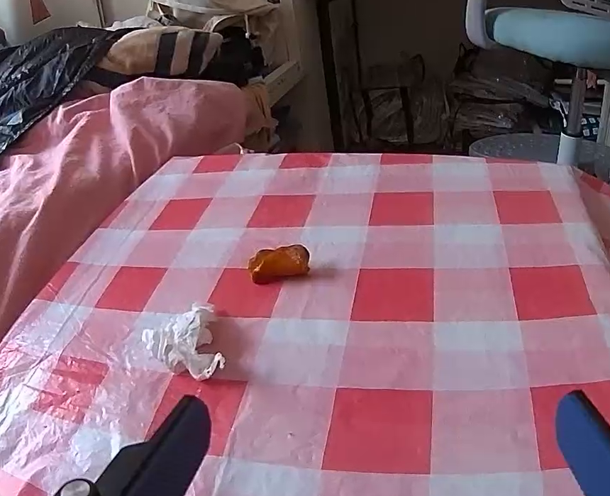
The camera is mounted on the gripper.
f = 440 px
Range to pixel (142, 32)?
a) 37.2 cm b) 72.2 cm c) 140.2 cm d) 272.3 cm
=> b) 72.2 cm
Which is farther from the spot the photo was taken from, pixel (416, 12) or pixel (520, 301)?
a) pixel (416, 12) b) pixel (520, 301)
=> a) pixel (416, 12)
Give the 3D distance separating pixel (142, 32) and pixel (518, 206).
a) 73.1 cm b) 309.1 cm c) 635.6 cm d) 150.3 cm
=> a) 73.1 cm
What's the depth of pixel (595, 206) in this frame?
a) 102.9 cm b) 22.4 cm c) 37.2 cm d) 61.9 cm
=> c) 37.2 cm
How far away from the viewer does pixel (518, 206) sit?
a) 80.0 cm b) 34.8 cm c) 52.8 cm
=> b) 34.8 cm
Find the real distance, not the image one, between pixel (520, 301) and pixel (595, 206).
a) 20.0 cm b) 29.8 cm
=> a) 20.0 cm
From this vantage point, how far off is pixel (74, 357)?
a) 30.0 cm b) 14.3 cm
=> a) 30.0 cm
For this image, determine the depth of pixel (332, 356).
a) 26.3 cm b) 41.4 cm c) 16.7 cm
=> a) 26.3 cm
